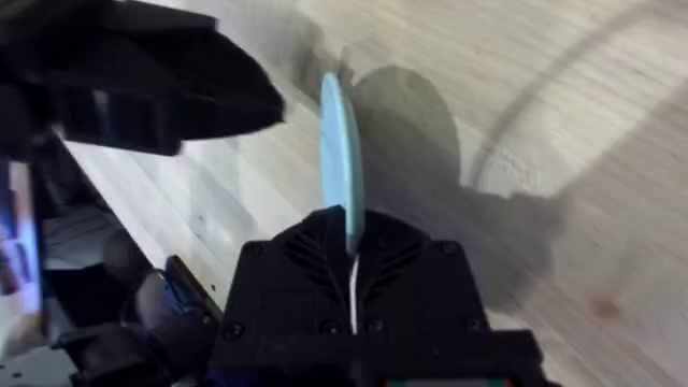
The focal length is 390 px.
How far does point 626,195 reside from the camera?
0.173 meters

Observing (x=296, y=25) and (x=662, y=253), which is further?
(x=296, y=25)

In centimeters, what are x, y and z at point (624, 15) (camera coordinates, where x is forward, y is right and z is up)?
(15.7, 11.0, 6.9)

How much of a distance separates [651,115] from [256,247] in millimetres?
169

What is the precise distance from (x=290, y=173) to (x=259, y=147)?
1.60 inches

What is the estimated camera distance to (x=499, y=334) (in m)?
0.107

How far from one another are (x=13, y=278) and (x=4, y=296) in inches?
6.90

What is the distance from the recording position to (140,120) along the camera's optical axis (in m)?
0.173

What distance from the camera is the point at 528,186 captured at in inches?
7.84

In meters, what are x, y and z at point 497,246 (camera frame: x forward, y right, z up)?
(0.218, 0.082, -0.033)

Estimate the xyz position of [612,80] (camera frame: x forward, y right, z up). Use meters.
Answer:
(0.166, 0.111, 0.046)

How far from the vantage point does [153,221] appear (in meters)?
0.511

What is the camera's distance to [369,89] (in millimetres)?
246

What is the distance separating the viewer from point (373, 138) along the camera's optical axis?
0.832ft

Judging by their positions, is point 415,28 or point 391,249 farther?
point 415,28

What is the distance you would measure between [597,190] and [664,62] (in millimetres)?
58

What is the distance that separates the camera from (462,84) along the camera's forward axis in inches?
8.16

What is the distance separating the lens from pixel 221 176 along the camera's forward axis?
0.381 m

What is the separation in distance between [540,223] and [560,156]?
0.118 ft

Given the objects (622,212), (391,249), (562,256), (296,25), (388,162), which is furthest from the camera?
(296,25)

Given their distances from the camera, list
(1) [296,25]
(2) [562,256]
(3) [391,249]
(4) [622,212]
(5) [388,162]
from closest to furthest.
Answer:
1. (3) [391,249]
2. (4) [622,212]
3. (2) [562,256]
4. (5) [388,162]
5. (1) [296,25]

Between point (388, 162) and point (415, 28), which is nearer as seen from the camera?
point (415, 28)

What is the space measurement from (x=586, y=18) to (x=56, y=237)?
290.8 centimetres
